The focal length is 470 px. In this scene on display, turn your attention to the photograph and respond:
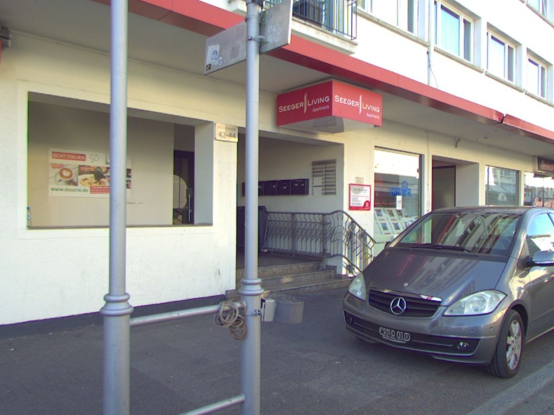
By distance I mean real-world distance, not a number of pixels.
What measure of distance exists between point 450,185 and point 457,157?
4.70 metres

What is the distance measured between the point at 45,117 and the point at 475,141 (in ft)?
34.9

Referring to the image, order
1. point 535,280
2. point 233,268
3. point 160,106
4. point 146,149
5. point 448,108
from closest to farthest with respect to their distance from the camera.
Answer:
point 535,280 < point 160,106 < point 233,268 < point 146,149 < point 448,108

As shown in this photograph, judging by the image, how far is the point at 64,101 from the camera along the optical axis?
5.88 meters

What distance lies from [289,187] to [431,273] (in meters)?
5.65

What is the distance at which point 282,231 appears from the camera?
33.5 ft

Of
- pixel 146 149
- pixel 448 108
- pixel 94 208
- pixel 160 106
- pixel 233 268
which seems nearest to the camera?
pixel 160 106

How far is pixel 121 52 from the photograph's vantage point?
2.23m

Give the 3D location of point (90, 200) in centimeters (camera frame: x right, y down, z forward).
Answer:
(-309, -11, 775)

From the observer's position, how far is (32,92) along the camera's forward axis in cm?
544

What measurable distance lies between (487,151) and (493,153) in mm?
447

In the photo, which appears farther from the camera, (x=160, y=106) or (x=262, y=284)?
(x=262, y=284)

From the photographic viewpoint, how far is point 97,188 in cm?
782

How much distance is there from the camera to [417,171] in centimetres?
1127

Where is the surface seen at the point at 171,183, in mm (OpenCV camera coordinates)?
(-1964, -426, 8748)

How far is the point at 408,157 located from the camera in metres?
11.5

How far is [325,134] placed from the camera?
864 cm

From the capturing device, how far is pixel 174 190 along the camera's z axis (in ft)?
29.1

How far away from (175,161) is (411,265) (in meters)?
5.28

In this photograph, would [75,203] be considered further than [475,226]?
Yes

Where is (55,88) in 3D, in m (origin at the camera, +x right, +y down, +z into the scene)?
(-2.59, -1.34, 5.47)

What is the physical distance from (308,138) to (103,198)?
3.77 metres
